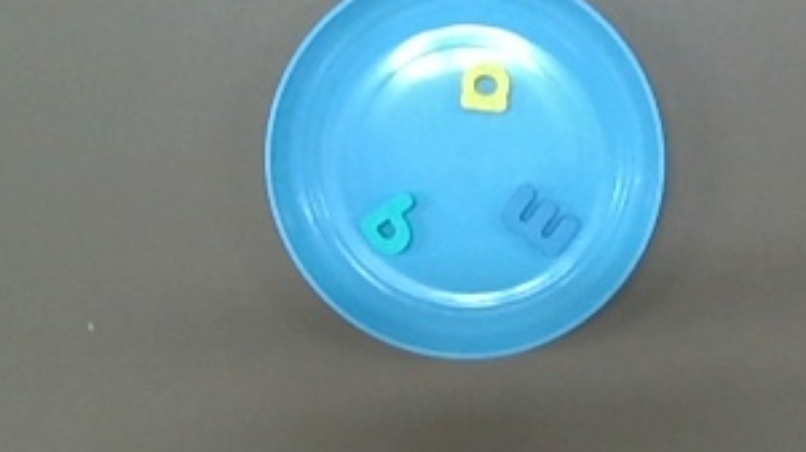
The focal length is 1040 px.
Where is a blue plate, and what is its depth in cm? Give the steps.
Pixel: (467, 145)
Edges: (266, 160), (662, 160)
Apparent span = 662 - 266 = 396 px
True span ≈ 19.7 cm
Depth = focal length × true span / apparent span = 1040 × 19.7 / 396 = 51.7 cm
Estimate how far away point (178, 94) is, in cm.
53.7
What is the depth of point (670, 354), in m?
0.550
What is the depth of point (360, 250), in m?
0.533
